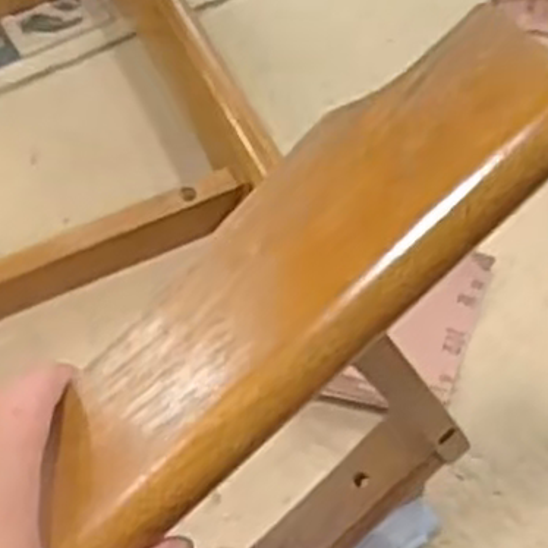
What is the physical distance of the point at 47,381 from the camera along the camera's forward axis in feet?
1.222

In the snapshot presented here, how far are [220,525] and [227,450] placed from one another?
386 millimetres

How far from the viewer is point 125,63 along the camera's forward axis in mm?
918

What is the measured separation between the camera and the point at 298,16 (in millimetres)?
935

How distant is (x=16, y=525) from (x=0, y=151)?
578 mm

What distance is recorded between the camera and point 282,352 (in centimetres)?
35.9

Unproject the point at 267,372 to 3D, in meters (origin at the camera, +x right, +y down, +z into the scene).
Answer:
(-0.002, 0.033, 0.359)

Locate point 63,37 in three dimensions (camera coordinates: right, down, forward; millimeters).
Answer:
(-173, -193, 933)

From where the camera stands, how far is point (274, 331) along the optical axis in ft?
1.193

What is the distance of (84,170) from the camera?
87.5cm

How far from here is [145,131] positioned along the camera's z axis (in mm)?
887

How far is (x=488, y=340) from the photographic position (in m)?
0.793

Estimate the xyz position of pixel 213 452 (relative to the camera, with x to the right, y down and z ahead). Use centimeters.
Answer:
(-2.0, 6.0, 35.9)

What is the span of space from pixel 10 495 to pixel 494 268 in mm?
542

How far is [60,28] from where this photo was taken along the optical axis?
3.078ft

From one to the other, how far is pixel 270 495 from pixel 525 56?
1.442 feet
